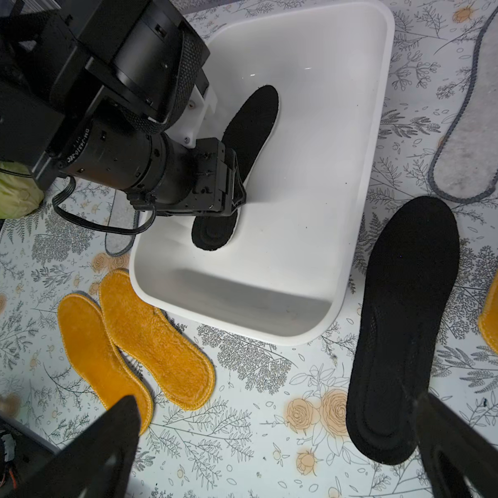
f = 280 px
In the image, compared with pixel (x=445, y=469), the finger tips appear higher.
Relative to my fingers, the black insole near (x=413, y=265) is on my right.
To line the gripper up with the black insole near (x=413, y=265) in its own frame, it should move 137 mm to the right and 48 mm down.
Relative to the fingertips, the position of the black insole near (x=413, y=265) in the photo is higher.
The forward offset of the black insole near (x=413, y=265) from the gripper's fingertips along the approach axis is 182 mm.
